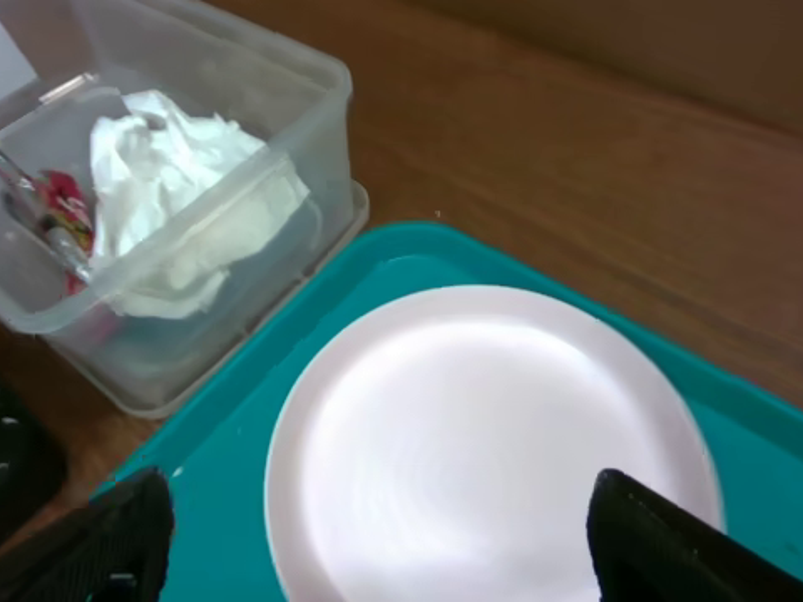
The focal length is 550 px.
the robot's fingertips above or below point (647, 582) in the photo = above
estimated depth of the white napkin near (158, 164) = 32.7 centimeters
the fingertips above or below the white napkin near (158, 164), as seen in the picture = below
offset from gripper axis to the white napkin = left by 13.5 centimeters / up by 0.9 centimeters
